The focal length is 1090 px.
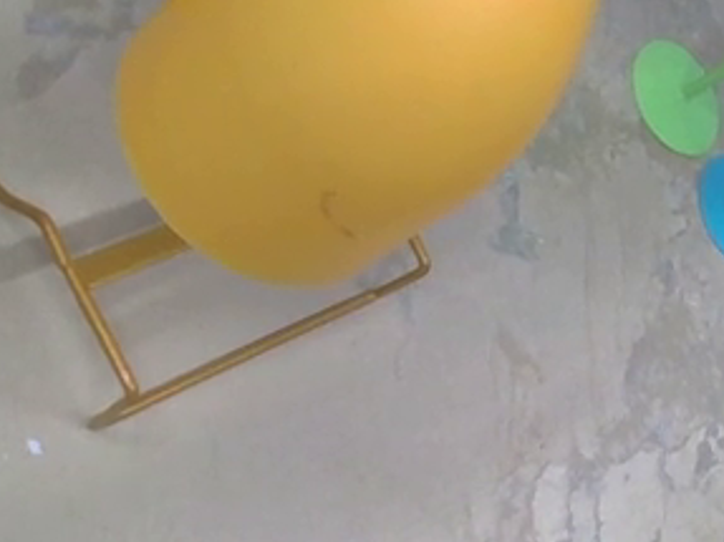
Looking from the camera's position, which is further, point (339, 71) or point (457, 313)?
point (457, 313)

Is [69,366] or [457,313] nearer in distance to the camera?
[69,366]

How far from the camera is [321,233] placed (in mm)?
243

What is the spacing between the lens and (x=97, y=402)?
16.67 inches

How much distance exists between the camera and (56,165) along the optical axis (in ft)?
1.46

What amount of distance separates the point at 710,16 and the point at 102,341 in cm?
48.4

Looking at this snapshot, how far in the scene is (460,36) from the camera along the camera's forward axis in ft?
0.69

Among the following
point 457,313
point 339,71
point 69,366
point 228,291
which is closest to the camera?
point 339,71

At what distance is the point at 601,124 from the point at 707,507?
226mm

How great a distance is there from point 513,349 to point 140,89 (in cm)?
32.9

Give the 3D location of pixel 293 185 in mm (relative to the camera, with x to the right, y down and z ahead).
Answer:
(-14, -18, 233)

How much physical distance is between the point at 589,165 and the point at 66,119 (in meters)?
0.29

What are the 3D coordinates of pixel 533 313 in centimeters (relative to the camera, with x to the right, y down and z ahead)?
(8.9, 2.3, 55.9)

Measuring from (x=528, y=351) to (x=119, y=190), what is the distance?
219 millimetres

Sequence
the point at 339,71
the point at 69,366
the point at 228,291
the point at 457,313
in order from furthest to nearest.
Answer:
1. the point at 457,313
2. the point at 228,291
3. the point at 69,366
4. the point at 339,71

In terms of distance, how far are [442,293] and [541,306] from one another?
0.207ft

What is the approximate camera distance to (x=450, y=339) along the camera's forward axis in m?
0.52

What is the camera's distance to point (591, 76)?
2.083ft

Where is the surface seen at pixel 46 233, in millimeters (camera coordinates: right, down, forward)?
(-121, -14, 429)

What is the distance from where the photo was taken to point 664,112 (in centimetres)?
65.8

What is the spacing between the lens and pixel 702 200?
65.9cm

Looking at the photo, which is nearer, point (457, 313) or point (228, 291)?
point (228, 291)

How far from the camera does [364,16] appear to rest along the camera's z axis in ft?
0.69
